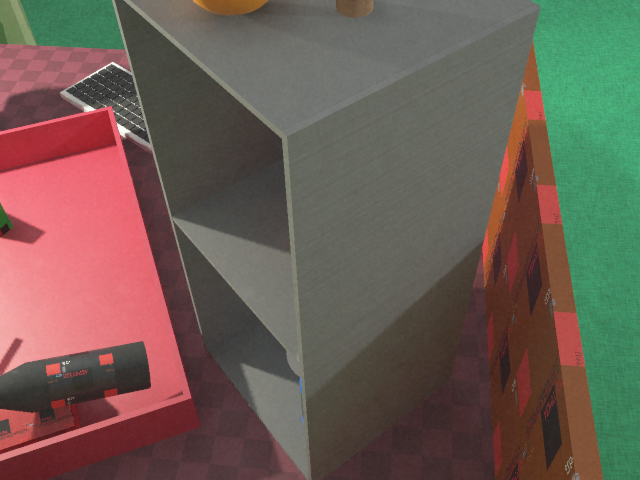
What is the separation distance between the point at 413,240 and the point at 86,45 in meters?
2.663

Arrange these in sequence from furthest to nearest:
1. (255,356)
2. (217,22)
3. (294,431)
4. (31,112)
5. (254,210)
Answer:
(31,112), (255,356), (294,431), (254,210), (217,22)

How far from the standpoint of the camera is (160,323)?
98.2 cm

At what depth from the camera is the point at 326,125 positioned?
43.6 cm

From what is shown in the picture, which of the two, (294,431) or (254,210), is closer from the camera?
(254,210)

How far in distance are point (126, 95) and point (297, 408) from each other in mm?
732

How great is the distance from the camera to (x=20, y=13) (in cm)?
238.0

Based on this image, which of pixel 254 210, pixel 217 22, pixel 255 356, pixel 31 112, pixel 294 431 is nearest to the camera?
pixel 217 22

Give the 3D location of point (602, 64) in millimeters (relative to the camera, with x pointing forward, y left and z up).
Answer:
(2748, -1123, 697)

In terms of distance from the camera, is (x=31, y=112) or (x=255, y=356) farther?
(x=31, y=112)

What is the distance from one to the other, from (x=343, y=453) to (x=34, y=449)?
35.5 centimetres

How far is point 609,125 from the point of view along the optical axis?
250.1 centimetres

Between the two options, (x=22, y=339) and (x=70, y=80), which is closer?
(x=22, y=339)

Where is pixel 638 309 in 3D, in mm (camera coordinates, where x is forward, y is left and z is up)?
(1967, -906, -198)

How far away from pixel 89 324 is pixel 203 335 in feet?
0.603

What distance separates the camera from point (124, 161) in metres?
1.103

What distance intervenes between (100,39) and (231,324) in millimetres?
2353

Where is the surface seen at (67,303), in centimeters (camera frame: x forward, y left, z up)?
(100.9, 36.8, -9.3)

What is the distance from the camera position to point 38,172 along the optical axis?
1.196m

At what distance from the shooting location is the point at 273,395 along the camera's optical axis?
2.955ft

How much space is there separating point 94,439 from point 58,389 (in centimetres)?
7.3

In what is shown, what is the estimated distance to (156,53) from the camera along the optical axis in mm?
611

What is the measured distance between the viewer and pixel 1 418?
2.747 ft
